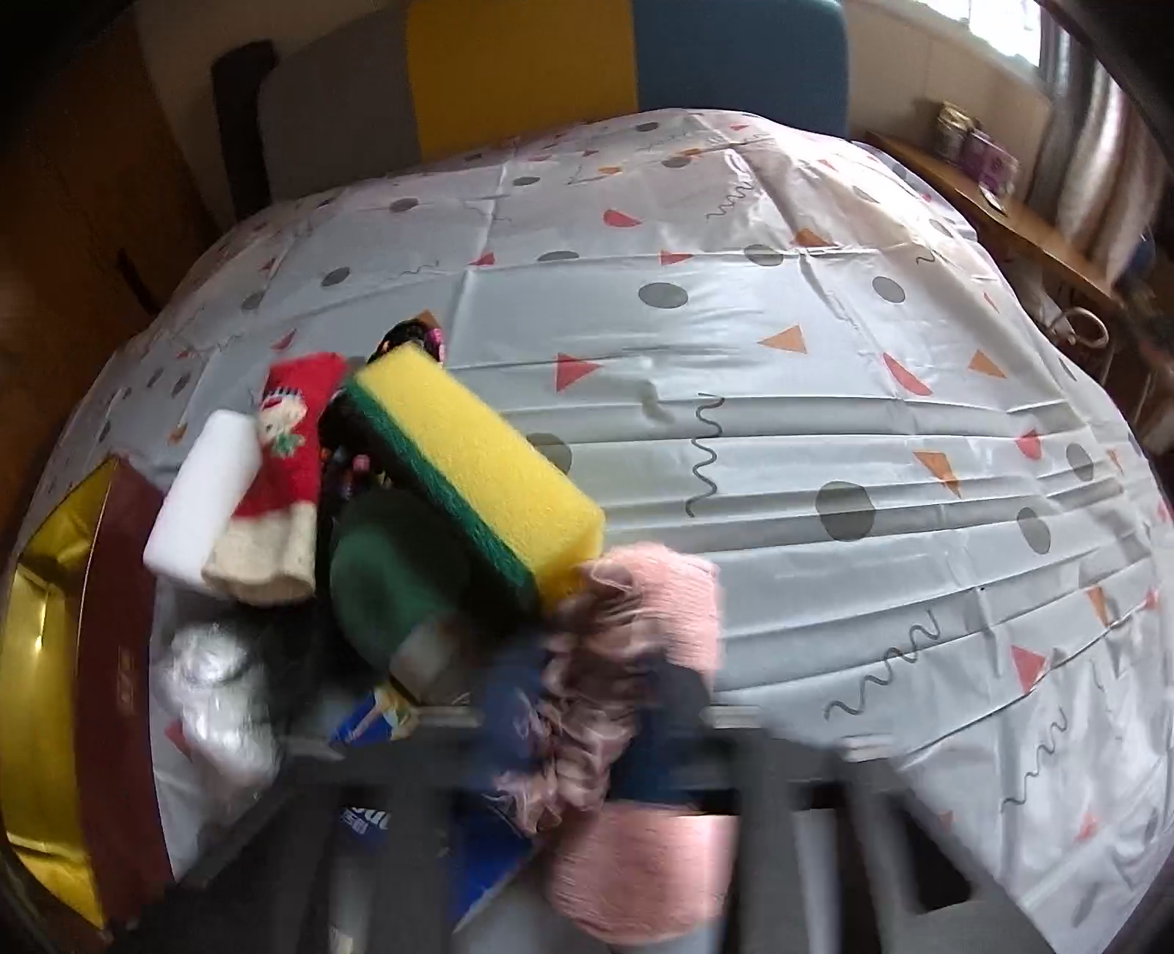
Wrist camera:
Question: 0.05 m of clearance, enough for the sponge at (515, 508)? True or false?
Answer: True.

